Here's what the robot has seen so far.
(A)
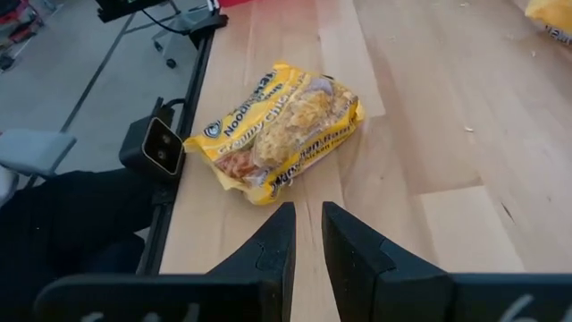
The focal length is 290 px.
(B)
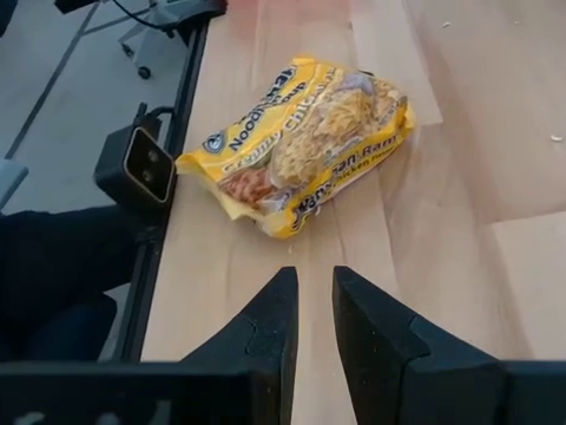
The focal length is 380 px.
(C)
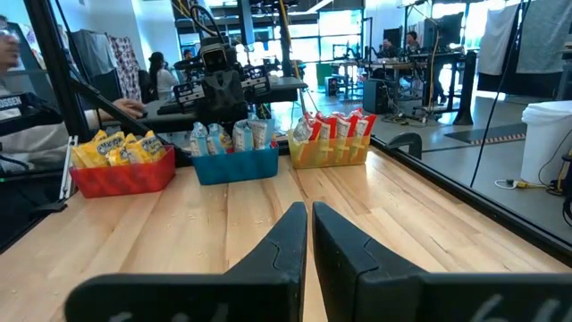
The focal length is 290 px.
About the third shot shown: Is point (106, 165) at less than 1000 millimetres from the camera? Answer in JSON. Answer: {"answer": true}
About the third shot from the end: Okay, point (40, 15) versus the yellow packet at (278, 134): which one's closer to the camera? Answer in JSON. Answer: {"answer": "yellow packet at (278, 134)"}
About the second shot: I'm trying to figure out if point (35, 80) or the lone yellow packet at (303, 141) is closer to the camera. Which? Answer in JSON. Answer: {"answer": "lone yellow packet at (303, 141)"}
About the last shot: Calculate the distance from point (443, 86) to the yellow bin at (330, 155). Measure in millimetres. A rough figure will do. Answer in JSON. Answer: {"answer_mm": 4482}
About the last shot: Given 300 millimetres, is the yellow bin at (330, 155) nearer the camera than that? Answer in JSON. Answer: {"answer": false}
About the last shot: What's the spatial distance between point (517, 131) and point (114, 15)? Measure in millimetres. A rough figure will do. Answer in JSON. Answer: {"answer_mm": 6035}
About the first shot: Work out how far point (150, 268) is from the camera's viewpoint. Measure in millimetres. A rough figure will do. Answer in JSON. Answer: {"answer_mm": 232}
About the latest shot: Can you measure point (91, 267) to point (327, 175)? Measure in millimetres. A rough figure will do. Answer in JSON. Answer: {"answer_mm": 439}
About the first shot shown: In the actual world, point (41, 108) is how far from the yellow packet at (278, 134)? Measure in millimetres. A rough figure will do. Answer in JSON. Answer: {"answer_mm": 2927}
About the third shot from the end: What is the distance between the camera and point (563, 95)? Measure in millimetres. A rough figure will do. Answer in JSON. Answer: {"answer_mm": 207}
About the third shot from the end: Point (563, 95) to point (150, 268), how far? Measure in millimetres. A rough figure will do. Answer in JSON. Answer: {"answer_mm": 337}
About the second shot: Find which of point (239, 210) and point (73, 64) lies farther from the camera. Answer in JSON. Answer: {"answer": "point (73, 64)"}
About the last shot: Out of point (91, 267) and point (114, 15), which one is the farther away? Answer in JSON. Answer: {"answer": "point (114, 15)"}
